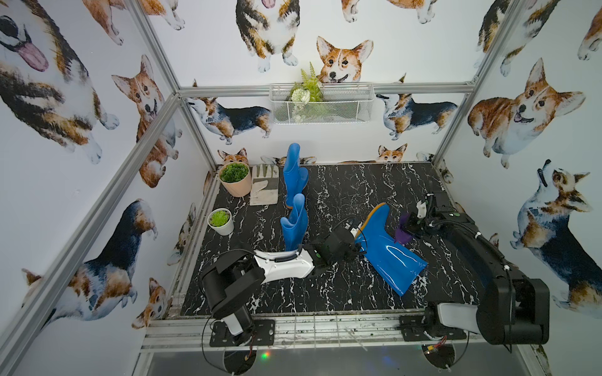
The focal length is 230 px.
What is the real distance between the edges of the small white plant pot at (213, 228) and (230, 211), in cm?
9.0
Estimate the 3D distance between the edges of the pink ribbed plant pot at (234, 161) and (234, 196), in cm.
16.1
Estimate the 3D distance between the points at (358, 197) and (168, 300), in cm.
86.5
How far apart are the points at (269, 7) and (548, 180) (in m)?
1.007
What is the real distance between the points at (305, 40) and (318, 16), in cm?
8.5
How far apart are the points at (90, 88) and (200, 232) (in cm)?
62.7
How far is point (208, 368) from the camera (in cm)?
68.8
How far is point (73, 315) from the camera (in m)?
0.528
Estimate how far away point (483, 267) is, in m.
0.489
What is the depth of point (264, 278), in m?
0.460
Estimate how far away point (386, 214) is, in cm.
98.7
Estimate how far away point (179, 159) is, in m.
0.948
